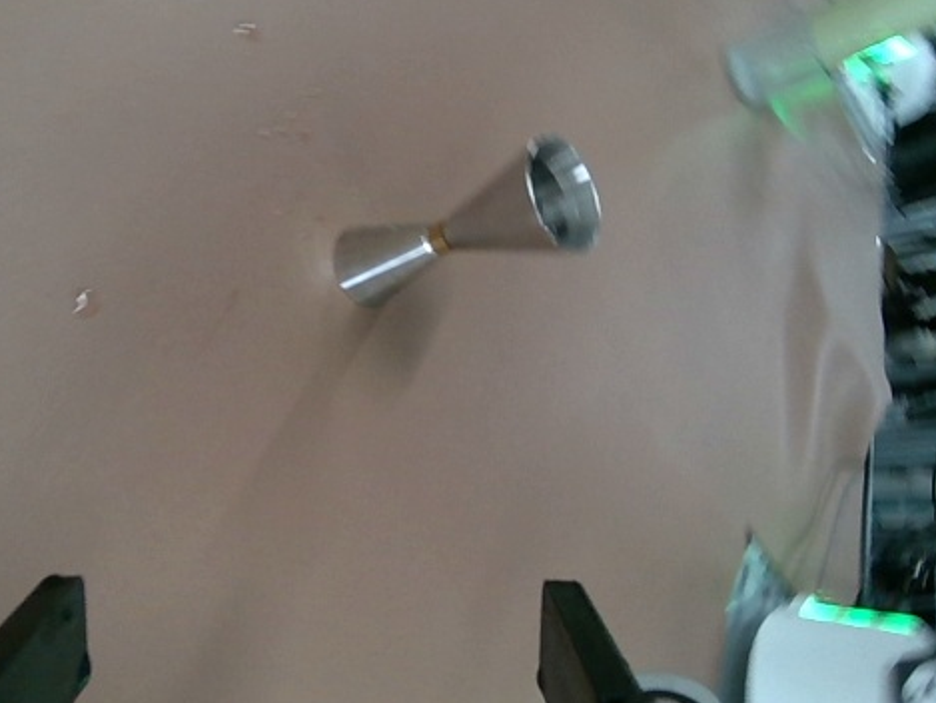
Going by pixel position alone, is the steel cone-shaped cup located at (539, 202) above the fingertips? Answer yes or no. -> Yes.
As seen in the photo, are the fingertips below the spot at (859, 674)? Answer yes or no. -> No.
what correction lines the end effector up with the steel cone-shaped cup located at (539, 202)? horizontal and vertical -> The offset is 7.8 cm to the right and 8.8 cm up.
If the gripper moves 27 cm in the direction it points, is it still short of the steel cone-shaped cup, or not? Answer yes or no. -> No
